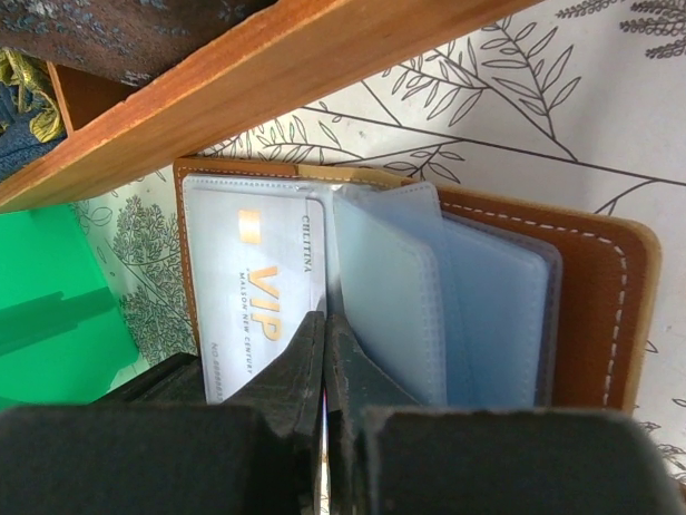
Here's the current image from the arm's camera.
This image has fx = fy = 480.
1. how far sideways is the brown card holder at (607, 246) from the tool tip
5.7 centimeters to the right
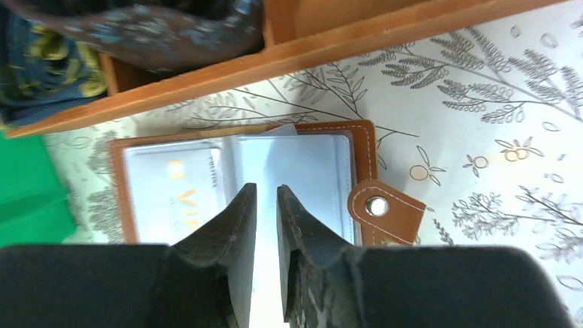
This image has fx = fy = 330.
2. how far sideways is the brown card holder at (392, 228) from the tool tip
5.6 centimeters to the right
